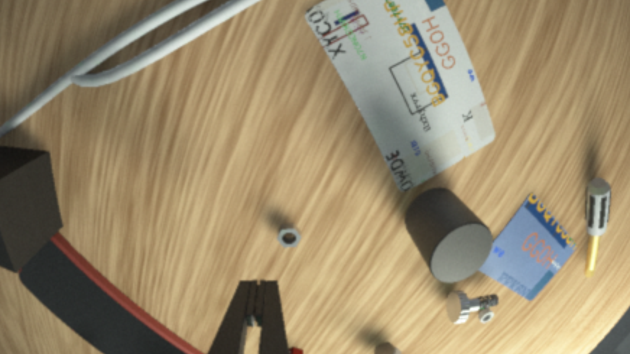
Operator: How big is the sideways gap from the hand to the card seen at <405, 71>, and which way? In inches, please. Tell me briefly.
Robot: Close to 2.2 in right.
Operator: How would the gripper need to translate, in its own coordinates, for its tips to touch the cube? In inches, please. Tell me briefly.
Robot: 4.4 in left, 1.5 in up and 0.4 in back, gripper frame.
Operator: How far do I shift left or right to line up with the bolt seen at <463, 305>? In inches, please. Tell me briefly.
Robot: Roughly 4.2 in right.
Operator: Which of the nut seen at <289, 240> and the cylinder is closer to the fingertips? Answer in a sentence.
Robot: The nut is nearest.
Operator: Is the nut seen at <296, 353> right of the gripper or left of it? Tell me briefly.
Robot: Looks like right.
